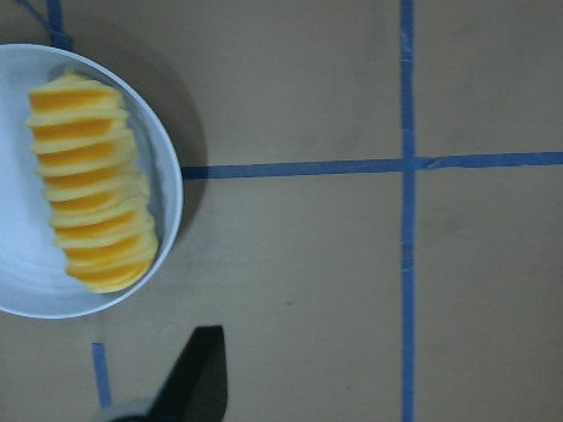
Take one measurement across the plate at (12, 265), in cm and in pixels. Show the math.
True size ~ 19.6 cm
Edges: (71, 52), (71, 316)
Apparent size = 316 - 52 = 264 px
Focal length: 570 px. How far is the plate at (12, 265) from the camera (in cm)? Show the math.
Distance from the camera = focal length * true size / apparent size = 570 * 19.6 / 264 = 42.3 cm
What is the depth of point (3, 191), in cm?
42.0
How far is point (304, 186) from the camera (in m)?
0.423
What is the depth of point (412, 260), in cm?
43.9
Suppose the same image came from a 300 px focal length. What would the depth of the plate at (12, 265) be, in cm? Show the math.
Distance from the camera = focal length * true size / apparent size = 300 * 19.6 / 264 = 22.3 cm
